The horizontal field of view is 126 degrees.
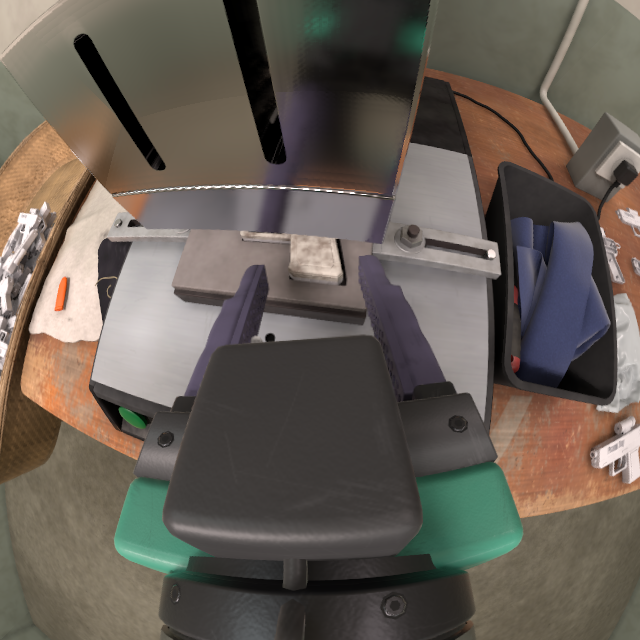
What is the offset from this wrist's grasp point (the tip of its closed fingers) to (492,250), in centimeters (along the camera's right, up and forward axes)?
(14.4, 2.9, 3.7)

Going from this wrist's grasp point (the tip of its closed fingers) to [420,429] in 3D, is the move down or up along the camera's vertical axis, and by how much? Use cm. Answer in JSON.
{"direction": "down", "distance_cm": 5.1}

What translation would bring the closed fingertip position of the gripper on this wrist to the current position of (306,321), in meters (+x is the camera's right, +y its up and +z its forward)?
(-0.006, -0.028, 0.053)

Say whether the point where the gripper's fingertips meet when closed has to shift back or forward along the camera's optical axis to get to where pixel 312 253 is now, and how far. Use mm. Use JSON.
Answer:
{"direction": "forward", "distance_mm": 24}

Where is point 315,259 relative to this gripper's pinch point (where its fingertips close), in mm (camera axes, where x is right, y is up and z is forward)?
(1, 12, 23)

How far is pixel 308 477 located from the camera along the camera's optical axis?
0.030 metres

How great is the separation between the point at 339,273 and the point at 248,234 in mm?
75

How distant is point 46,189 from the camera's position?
686mm

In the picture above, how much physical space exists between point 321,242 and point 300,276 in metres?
0.027

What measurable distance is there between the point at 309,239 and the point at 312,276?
0.086 feet

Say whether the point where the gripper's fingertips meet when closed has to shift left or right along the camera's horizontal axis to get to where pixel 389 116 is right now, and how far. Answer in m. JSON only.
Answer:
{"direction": "right", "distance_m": 0.023}

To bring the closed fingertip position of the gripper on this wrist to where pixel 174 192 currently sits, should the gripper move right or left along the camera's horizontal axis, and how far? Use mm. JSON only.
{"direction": "left", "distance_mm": 60}

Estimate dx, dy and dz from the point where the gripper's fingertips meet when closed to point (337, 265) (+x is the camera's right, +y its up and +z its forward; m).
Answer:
(0.016, 0.008, 0.022)

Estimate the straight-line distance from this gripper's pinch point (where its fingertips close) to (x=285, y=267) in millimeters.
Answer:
43

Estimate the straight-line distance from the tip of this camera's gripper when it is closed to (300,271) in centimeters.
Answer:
2.5

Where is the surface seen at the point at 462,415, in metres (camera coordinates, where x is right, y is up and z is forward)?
(0.032, -0.022, 0.058)

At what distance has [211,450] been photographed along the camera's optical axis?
0.110 feet

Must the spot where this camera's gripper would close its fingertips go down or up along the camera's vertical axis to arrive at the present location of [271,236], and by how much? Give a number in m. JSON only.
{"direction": "up", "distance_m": 0.033}

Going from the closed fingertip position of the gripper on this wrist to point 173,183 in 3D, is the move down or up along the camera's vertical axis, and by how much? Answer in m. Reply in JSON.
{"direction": "up", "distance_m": 0.030}

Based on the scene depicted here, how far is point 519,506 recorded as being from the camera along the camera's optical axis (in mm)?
227
